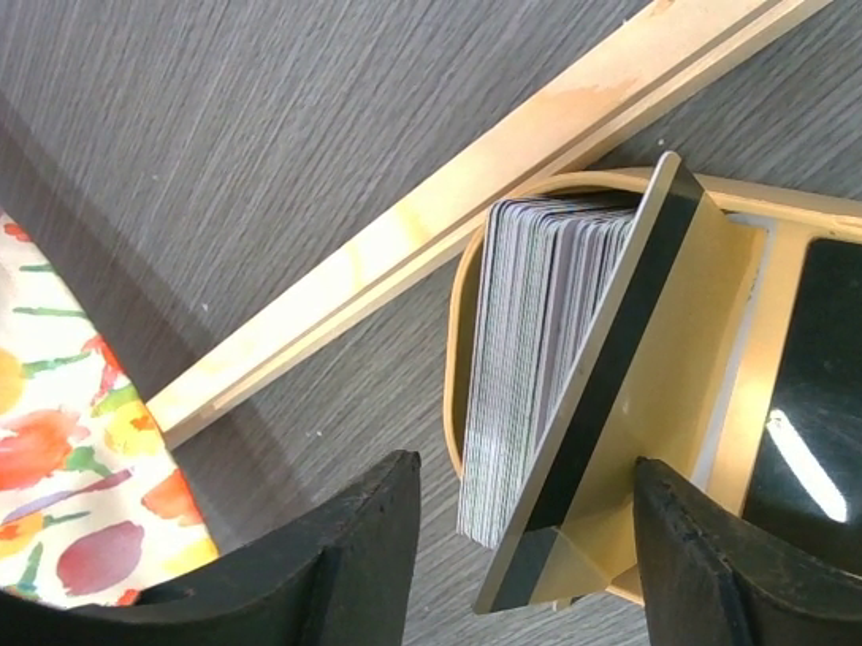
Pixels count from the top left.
[request] You're trying to reach the floral cloth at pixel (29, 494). Move left or right?
[reply] left
[request] Moving forward 0.6 inches along where it's aimed, does the hand stay short of the floral cloth?
[reply] Yes
